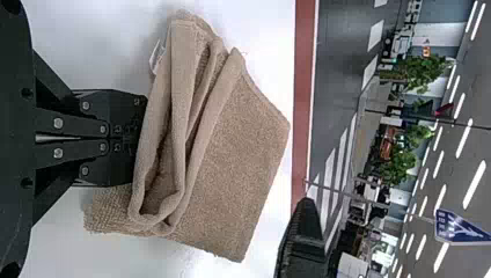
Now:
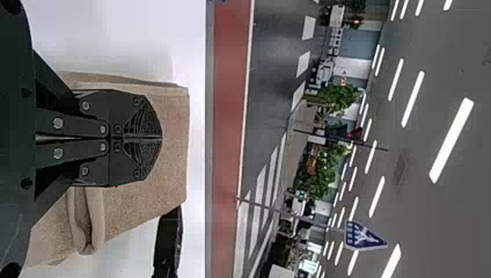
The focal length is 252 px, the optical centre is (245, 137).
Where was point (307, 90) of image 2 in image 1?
[380, 66]
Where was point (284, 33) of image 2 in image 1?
[353, 1]
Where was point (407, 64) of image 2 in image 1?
out of view
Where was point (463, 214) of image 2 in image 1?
out of view
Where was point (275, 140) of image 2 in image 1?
[344, 122]
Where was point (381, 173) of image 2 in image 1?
[480, 156]
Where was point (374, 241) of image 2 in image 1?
[477, 235]
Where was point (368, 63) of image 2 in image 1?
[460, 26]
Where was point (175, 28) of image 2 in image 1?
out of view
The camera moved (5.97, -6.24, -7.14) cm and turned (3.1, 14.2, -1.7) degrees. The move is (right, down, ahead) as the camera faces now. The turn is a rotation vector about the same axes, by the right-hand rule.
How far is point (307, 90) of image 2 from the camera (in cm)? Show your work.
In image 1: (380, 66)
Lens distortion: small
Corrected for the turn = (380, 66) rotated by (-3.1, -14.2, 1.7) degrees = (308, 89)
Disparity in x = 308 - 307 = 1 px, too small to triangulate
Estimated depth ≈ 922.8 cm
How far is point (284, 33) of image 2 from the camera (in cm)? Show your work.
In image 1: (353, 1)
Lens distortion: small
Corrected for the turn = (353, 1) rotated by (-3.1, -14.2, 1.7) degrees = (286, 29)
Disparity in y = 29 - 33 = -4 px, too small to triangulate
Estimated depth ≈ 446.6 cm
